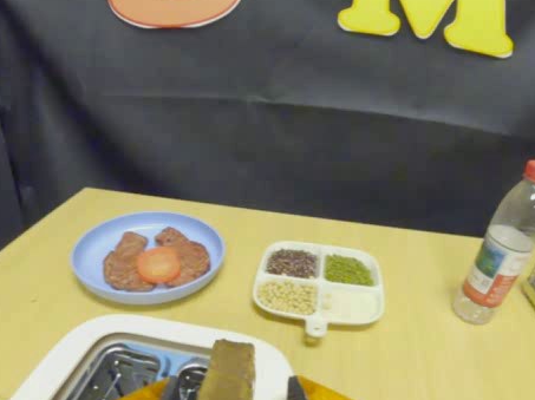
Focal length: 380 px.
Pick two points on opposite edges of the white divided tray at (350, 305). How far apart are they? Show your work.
Actual span ≈ 16.2 cm
Opposite edges: (253, 281), (384, 300)
Span in pixels = √((384 − 253)² + (300 − 281)²) = 132 px
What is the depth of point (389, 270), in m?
0.51
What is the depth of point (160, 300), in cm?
40.1
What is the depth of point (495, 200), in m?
0.68
